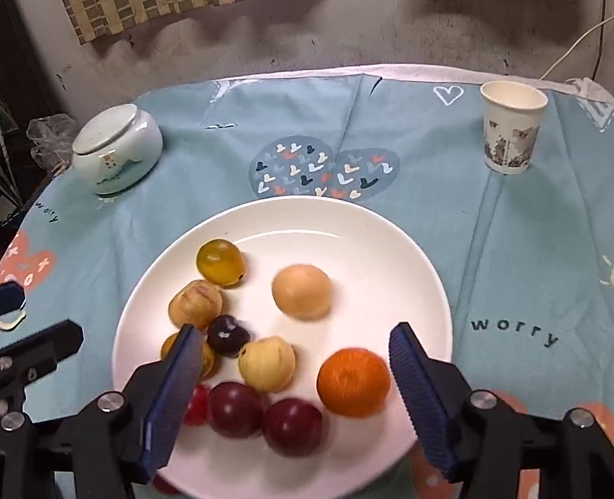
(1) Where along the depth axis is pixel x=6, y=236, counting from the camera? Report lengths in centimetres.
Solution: 159.7
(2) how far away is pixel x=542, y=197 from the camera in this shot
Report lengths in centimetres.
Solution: 30.0
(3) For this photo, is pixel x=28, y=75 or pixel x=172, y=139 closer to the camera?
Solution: pixel x=172, y=139
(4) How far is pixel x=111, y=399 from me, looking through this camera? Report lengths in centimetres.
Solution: 7.3
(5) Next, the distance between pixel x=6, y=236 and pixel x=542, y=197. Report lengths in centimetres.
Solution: 240.0
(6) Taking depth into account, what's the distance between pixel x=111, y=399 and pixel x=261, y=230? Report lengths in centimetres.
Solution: 25.5
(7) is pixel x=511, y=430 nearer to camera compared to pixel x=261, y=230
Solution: Yes.
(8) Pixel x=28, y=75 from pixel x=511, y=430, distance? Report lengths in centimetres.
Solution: 171.4
